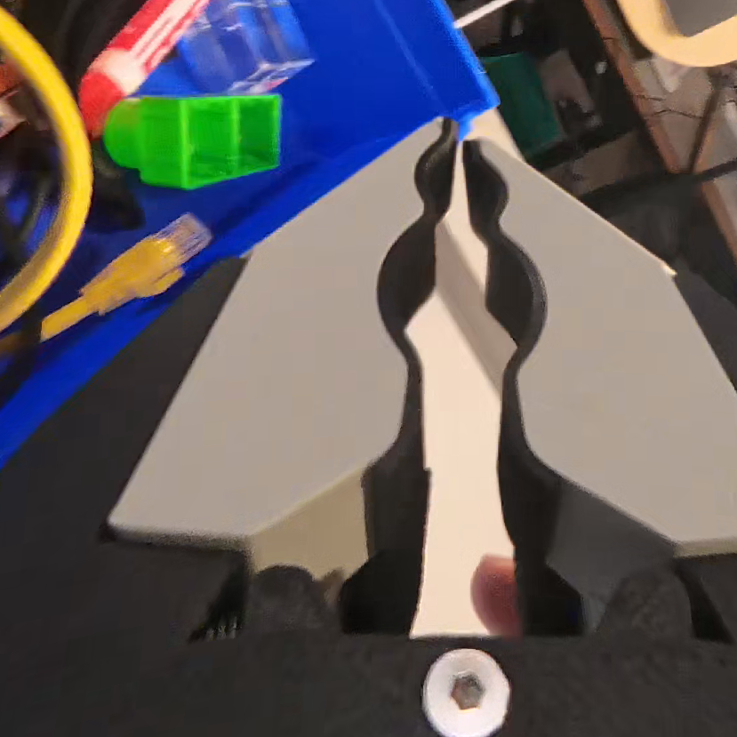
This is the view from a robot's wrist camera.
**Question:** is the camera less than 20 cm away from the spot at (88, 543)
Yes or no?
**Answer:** Yes

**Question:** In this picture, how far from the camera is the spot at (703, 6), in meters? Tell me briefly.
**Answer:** The distance from the camera to the spot at (703, 6) is 0.358 m.

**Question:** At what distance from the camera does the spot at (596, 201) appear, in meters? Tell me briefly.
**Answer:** The camera sees the spot at (596, 201) at a depth of 1.858 m.

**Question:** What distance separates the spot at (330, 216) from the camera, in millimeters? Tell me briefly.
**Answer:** Looking through the camera, the spot at (330, 216) is about 104 mm away.

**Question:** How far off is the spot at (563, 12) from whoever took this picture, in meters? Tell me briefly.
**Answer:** The camera sees the spot at (563, 12) at a depth of 1.446 m.

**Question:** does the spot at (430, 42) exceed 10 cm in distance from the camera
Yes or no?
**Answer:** Yes

